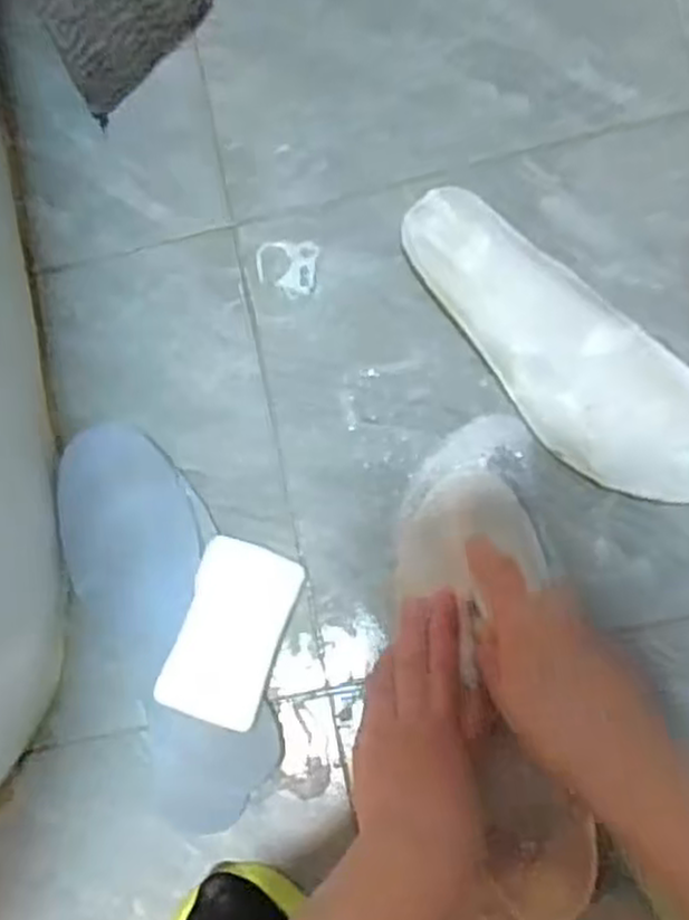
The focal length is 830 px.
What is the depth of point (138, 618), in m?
0.48
